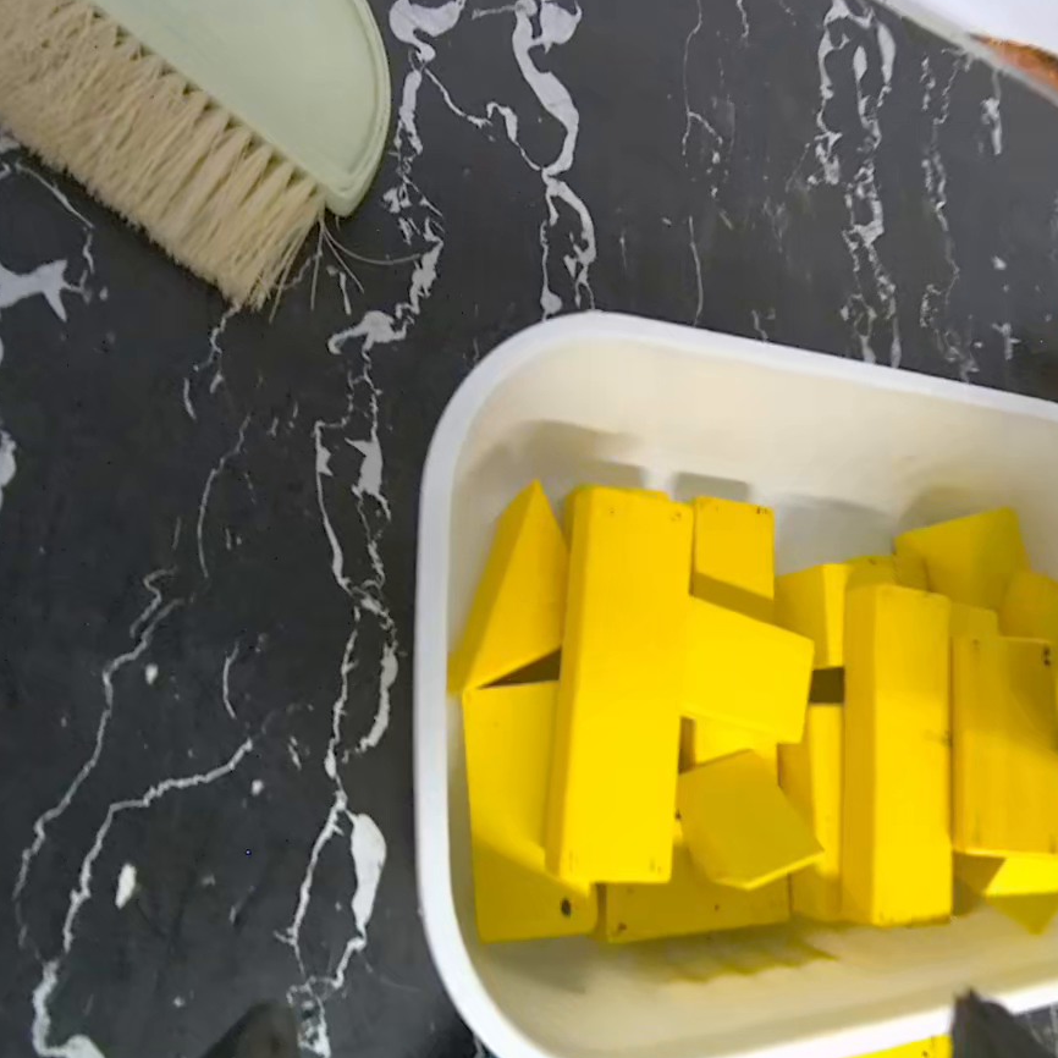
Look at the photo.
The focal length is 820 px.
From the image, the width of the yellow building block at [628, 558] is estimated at 32 mm.
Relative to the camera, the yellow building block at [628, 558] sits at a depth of 209 mm.
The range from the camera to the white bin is 220 mm.
